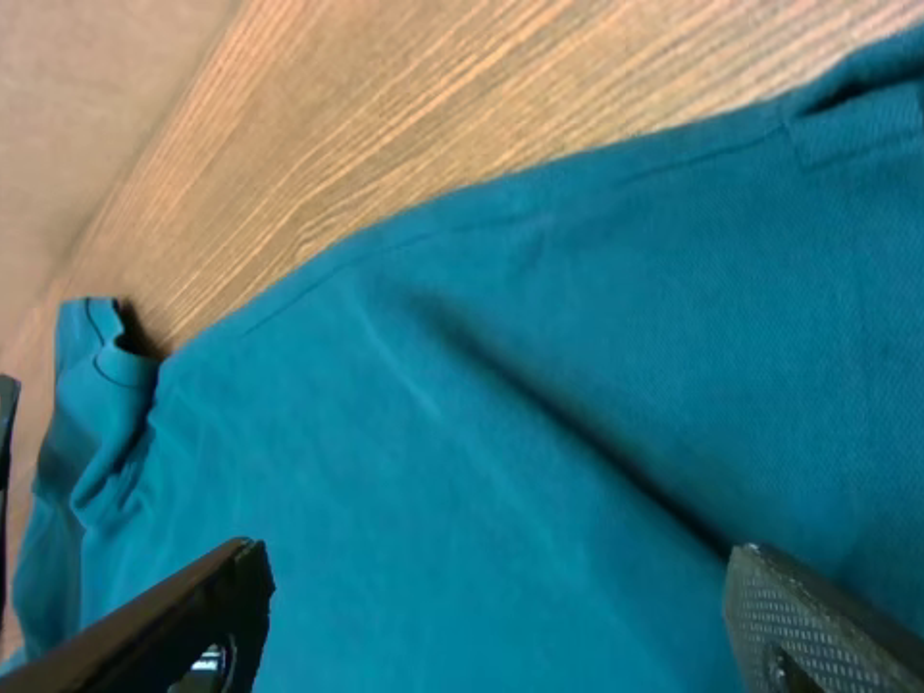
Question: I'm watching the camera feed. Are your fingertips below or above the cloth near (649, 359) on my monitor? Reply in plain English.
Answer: The fingertips appear below the cloth near (649, 359) in the photo.

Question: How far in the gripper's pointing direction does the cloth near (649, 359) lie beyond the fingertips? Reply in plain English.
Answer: Looks like 0.083 metres.

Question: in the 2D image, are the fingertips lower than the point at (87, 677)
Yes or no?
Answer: No.

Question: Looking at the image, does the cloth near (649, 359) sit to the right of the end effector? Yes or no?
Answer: yes

